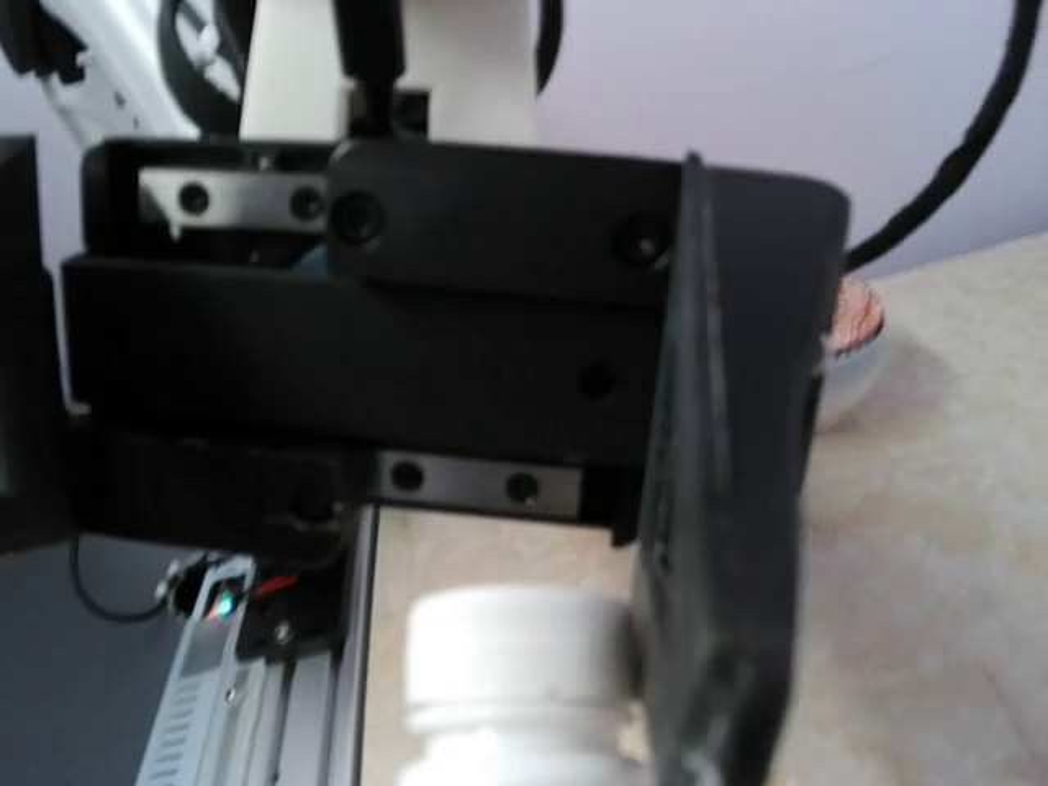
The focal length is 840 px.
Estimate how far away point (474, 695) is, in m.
0.077
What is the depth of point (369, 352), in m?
0.128
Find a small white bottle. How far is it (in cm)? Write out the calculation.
Pixel: (521, 672)
Edge pixels: (406, 686), (634, 686)
Apparent size = 634 - 406 = 228 px
Real size ≈ 2.3 cm
Distance = focal length × real size / apparent size = 840 × 2.3 / 228 = 8.5 cm
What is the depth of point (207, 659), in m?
0.489
